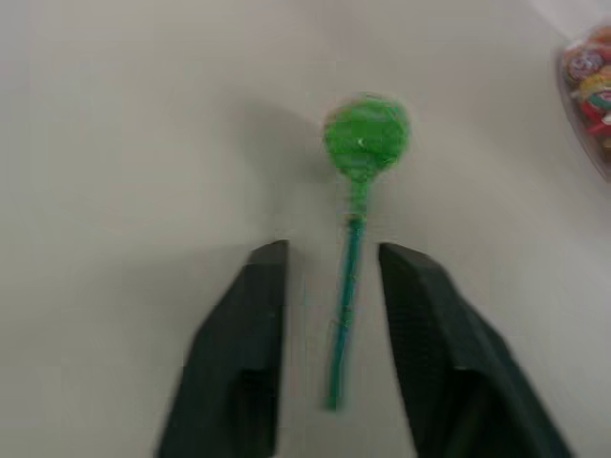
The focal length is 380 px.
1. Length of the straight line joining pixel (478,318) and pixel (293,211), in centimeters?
6.4cm
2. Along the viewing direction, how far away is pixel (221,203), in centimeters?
10.7cm
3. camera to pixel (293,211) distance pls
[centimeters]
11.6cm
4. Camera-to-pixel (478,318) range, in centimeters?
6.8cm
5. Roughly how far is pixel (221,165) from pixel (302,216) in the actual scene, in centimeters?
2.9cm
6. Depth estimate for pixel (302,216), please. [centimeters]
11.6cm
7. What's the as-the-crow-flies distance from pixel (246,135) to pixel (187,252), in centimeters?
4.2cm
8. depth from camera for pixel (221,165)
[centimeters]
11.1cm
